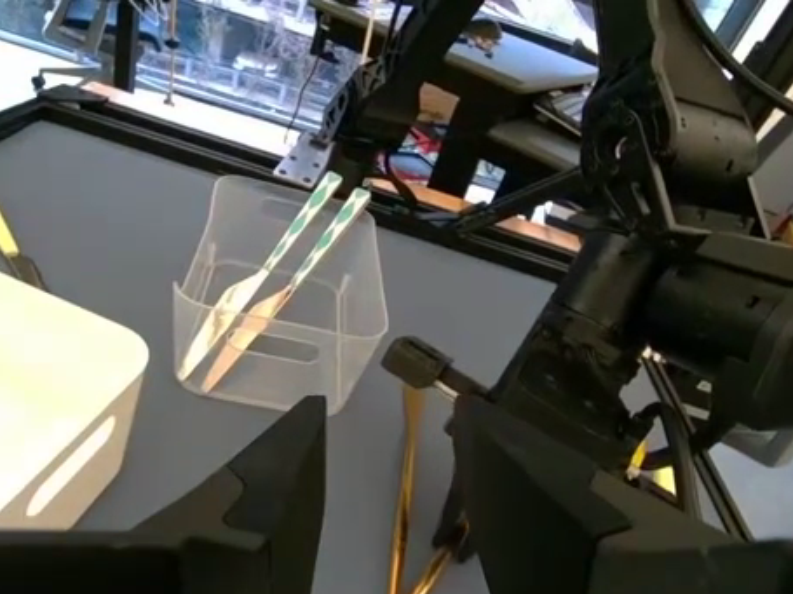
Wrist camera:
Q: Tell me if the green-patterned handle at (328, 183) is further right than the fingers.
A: No
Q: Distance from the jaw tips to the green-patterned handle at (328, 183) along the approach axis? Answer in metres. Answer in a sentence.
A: Depth-wise, along the approach, the green-patterned handle at (328, 183) lies in front of the fingers by 0.40 m.
